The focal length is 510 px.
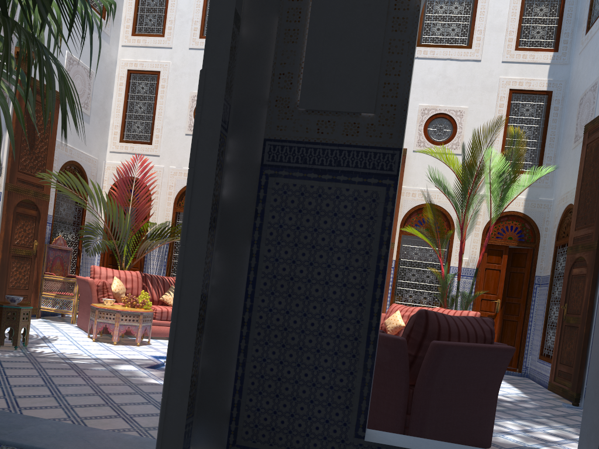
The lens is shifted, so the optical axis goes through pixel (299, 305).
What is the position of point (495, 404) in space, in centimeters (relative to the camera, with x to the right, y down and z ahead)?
(98, 49, 256)

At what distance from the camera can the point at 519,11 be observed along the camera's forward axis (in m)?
5.95

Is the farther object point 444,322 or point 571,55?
point 571,55

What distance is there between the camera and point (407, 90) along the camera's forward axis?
1673 mm

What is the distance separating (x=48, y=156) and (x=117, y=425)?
14.6 feet

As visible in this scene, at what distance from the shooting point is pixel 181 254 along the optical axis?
59.5 inches

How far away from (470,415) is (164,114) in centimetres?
587

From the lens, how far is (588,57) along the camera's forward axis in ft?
17.4

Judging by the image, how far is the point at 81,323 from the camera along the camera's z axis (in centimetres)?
530

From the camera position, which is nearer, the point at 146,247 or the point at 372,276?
the point at 372,276

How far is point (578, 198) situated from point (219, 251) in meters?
4.09

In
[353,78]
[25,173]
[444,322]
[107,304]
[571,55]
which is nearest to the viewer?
[353,78]

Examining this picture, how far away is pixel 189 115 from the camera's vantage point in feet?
21.9

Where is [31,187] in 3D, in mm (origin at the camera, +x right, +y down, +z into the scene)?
(-2853, -1259, 5462)

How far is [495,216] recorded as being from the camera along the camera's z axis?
204 inches

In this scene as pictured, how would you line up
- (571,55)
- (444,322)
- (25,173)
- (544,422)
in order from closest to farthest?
(444,322) < (544,422) < (25,173) < (571,55)

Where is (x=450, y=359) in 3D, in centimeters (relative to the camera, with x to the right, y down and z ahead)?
(67, 24, 227)

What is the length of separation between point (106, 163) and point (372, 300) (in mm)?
6215

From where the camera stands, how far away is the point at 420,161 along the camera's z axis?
6.17 m

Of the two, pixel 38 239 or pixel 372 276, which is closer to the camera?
pixel 372 276

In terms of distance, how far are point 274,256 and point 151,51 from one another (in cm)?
624

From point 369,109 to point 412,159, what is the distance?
4.77 metres

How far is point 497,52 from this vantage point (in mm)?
6002
